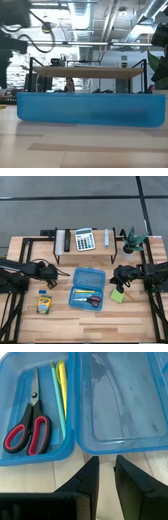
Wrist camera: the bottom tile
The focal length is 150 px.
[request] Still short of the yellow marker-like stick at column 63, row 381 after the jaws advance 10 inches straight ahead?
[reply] no
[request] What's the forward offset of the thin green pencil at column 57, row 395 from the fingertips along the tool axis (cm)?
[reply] Something like 16 centimetres.
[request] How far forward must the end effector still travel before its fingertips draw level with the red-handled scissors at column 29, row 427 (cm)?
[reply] About 12 centimetres.
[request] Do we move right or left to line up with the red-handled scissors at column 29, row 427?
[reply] Easy: left.
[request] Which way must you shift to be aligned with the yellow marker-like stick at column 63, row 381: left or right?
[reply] Left, judging by the image.
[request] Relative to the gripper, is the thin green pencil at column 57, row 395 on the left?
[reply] yes
